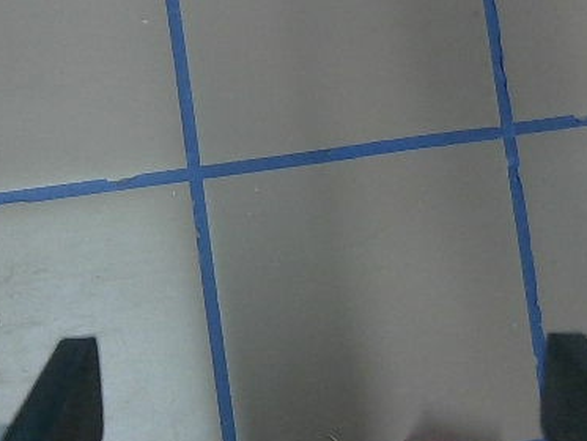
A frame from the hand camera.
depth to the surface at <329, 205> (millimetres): 544
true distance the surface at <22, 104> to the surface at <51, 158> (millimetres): 43
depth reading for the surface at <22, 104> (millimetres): 517
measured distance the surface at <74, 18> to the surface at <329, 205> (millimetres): 230
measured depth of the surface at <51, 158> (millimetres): 520
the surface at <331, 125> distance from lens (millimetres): 543
